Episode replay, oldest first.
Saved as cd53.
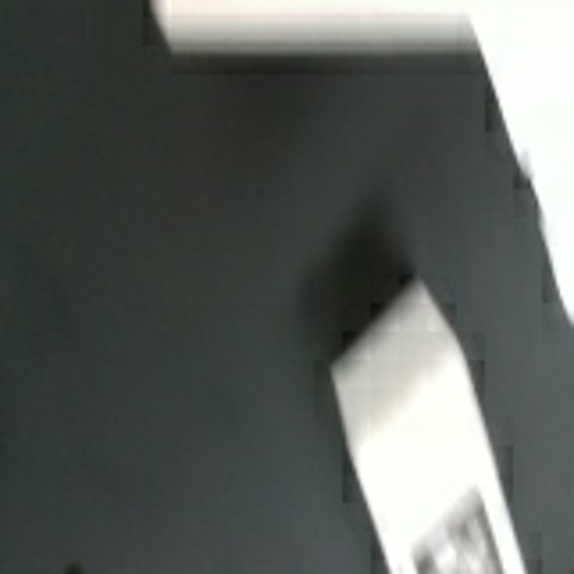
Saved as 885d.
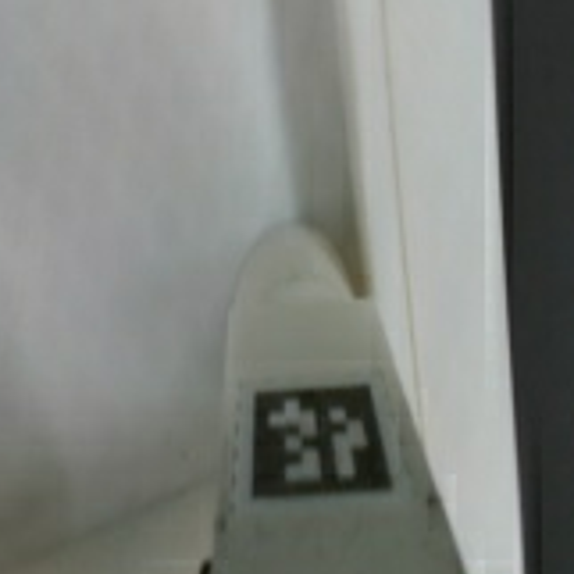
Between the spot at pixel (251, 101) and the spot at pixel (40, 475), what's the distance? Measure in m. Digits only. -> 0.082
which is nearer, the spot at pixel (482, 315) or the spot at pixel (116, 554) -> spot at pixel (482, 315)
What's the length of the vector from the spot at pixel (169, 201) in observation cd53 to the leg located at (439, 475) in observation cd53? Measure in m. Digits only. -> 0.085
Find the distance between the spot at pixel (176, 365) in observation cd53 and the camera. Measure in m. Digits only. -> 0.163
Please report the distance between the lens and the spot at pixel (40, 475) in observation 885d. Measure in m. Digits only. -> 0.155
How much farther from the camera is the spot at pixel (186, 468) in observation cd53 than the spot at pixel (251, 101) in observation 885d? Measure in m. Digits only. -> 0.027
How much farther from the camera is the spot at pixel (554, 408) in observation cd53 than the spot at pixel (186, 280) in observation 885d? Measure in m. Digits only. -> 0.024
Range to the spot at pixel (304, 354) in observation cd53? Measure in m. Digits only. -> 0.164
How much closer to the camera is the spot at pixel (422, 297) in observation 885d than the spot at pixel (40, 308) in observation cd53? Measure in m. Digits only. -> 0.034
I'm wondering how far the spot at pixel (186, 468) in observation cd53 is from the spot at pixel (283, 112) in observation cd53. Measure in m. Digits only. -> 0.065
